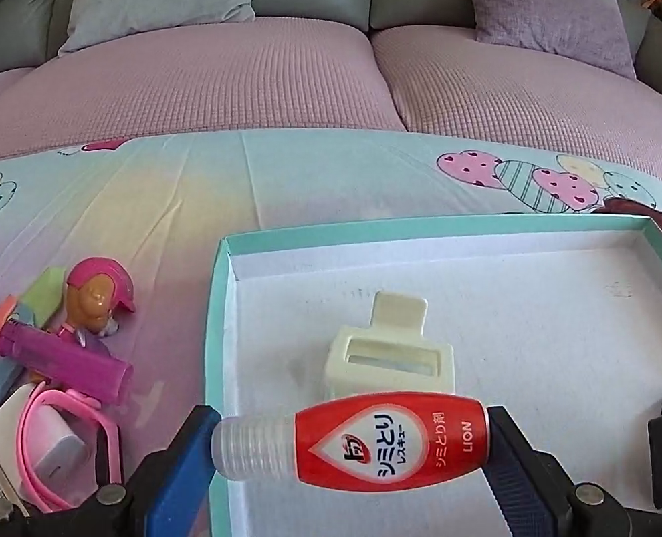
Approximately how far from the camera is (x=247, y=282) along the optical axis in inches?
8.58

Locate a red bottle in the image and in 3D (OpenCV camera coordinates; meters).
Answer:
(388, 442), at (0.014, 0.043, 0.094)

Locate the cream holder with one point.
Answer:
(390,357)

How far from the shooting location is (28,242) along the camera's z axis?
0.240m

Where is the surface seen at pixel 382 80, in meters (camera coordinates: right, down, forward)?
(0.070, -0.268, 0.536)

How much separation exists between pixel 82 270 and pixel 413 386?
0.167 metres

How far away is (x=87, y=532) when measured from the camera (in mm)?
55

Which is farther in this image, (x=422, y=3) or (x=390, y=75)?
(x=422, y=3)

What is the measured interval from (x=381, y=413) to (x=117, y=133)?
40.9 cm

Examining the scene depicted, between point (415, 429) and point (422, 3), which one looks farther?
point (422, 3)

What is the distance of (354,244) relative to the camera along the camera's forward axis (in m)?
0.216

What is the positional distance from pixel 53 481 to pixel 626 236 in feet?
1.224

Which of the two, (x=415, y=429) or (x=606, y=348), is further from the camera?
(x=606, y=348)

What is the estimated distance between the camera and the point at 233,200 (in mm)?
269

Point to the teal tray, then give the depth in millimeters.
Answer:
(216, 327), 170 millimeters

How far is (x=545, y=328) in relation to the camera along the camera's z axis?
0.656 feet

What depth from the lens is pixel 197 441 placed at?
91 millimetres

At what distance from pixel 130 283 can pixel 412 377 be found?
151 mm

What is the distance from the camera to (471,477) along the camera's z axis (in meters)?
0.148

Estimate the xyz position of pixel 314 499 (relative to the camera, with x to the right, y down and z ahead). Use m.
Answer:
(-0.007, 0.091, 0.143)
